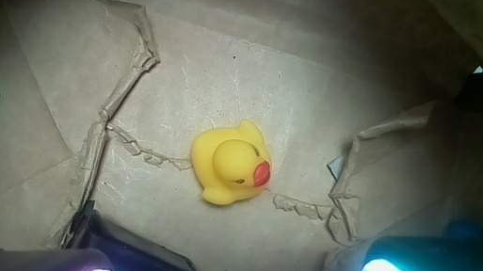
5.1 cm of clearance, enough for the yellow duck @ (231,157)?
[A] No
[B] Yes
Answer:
[B] Yes
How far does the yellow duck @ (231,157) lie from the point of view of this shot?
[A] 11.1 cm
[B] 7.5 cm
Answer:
[A] 11.1 cm
